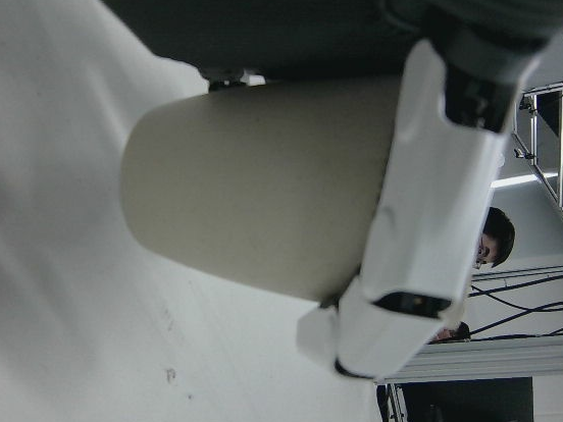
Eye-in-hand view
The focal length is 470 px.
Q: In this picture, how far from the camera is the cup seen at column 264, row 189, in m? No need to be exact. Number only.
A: 0.11
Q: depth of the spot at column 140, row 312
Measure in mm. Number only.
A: 215
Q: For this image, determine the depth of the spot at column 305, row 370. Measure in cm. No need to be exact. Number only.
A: 46
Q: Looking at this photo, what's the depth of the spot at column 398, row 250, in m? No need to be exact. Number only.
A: 0.08
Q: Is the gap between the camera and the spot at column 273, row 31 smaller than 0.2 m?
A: yes
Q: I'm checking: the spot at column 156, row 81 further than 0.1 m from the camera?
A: yes
